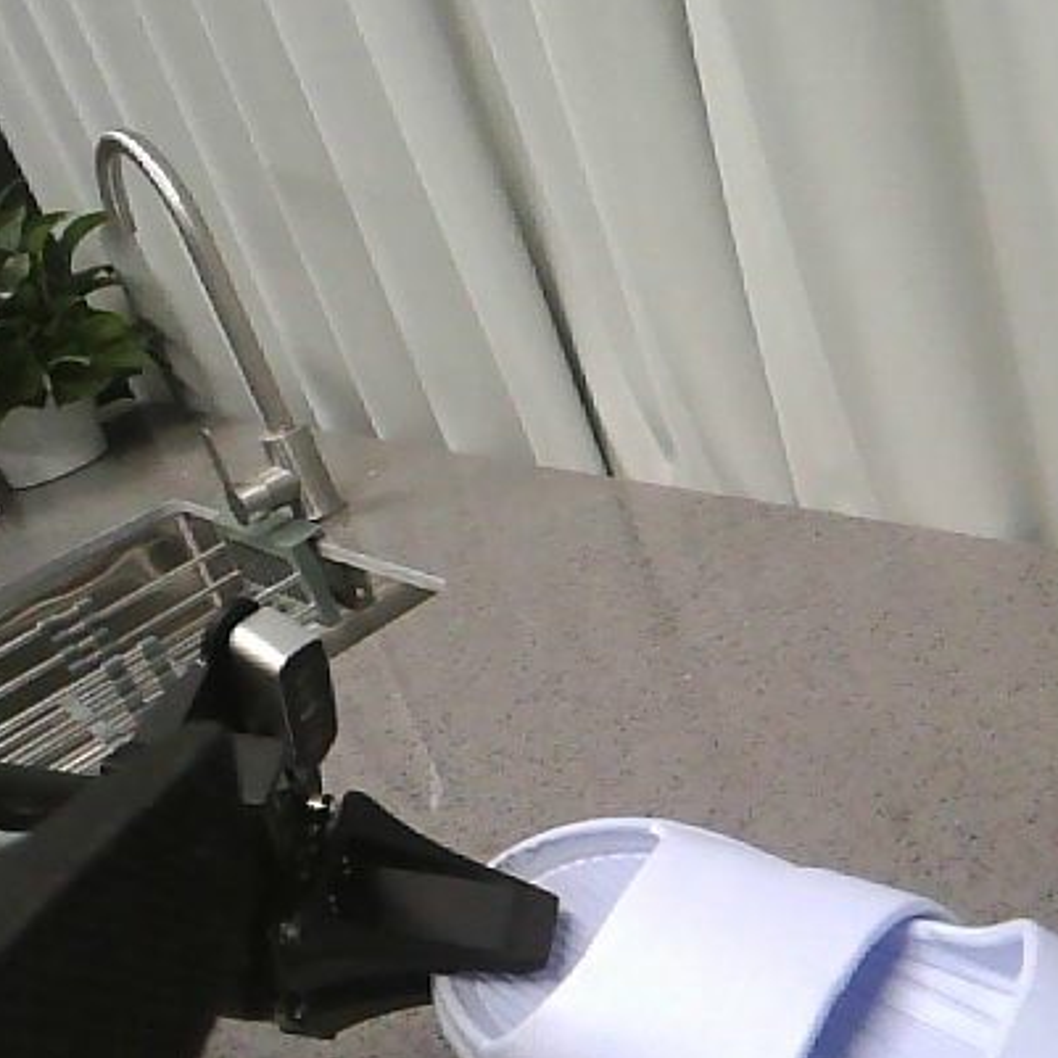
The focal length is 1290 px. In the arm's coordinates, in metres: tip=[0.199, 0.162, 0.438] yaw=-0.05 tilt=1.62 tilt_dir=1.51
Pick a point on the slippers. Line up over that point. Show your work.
Slippers: pixel (729, 956)
Where the gripper would land: below the image
Gap right in the image ≈ -0.035 m
Gap up in the image ≈ 0.164 m
Image right, in the arm's axes = (cos(yaw), sin(yaw)) = (cos(-0.05), sin(-0.05)) = (0.999, -0.050)
Image up, in the arm's axes = (-sin(yaw), cos(yaw)) = (0.050, 0.999)
Move = gap right × image right + gap up × image up = -0.035 × (0.999, -0.050) + 0.164 × (0.050, 0.999) = (-0.027, 0.166) m
Target = tip + move = (0.199, 0.162) + (-0.027, 0.166) = (0.172, 0.328) m
Distance to move = √((-0.027)² + 0.166²) = 0.168 m
Lined up before moving (within 0.02 m)? 0.168 ≥ 0.02, so no
